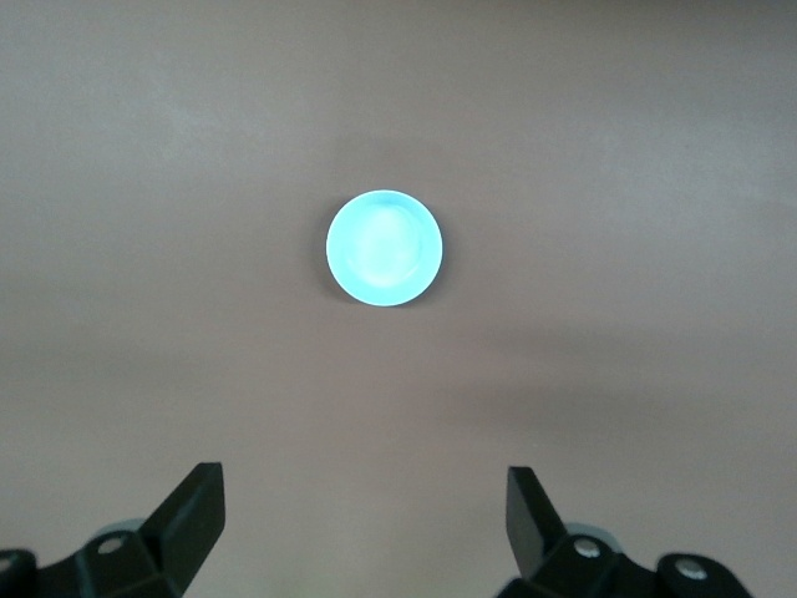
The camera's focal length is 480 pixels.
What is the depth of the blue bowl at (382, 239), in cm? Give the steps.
Physical size ≈ 12.0 cm
Edge pixels: (326, 248), (441, 248)
Apparent size = 441 - 326 = 115 px
Depth = focal length · physical size / apparent size = 480 · 12.0 / 115 = 50.1 cm
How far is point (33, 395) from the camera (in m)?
0.556
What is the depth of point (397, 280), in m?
0.525
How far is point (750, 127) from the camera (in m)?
0.526
